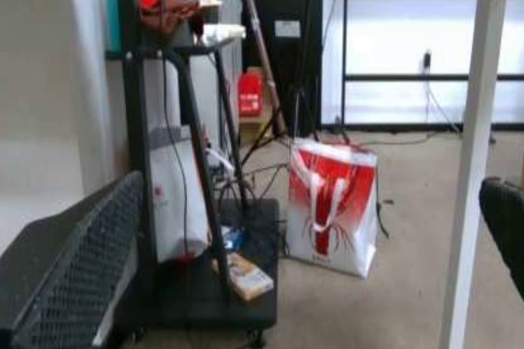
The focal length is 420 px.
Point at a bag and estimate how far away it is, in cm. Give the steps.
Position in the image: (333, 193)
Edge pixels: (288, 206), (375, 210)
Size in pixels = √((375 - 288)² + (210 - 206)²) = 87 px
True size ≈ 29.2 cm
Distance = focal length · true size / size in pixels = 420 · 29.2 / 87 = 141.0 cm
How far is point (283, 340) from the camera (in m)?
1.115
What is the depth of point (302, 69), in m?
2.845
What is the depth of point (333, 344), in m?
1.102
